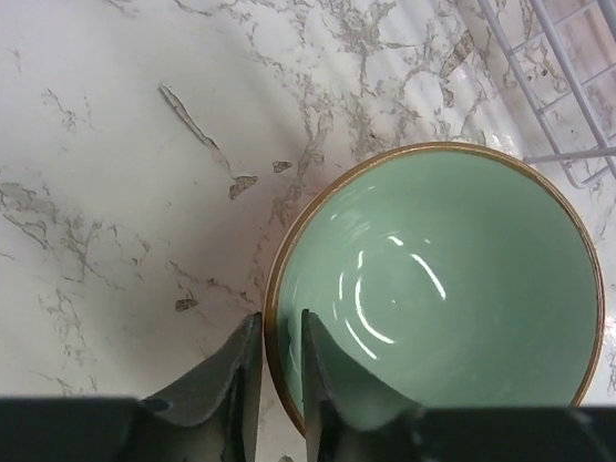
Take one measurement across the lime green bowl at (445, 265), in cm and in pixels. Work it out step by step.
Physical span ≈ 11.6 cm
Edge pixels: (266, 297), (597, 264)
Span in the image = √((597 − 266)² + (297 − 264)²) = 333 px
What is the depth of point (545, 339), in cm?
16.2
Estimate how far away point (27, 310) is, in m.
0.194
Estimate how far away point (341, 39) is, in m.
0.206
